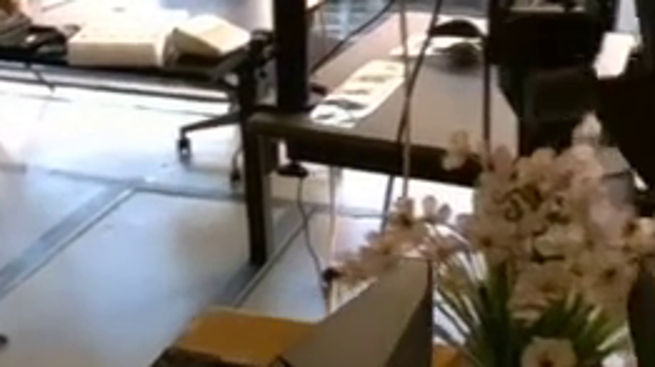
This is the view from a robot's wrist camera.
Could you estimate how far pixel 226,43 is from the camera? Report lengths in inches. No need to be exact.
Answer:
84 inches.
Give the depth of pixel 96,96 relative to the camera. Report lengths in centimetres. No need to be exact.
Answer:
417 centimetres.
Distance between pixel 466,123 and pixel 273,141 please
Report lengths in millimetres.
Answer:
267 millimetres.
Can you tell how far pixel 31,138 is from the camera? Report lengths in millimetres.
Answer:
3719 millimetres.
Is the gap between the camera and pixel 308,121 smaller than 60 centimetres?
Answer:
No.
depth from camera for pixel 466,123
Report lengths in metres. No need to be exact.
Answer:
1.07 metres.
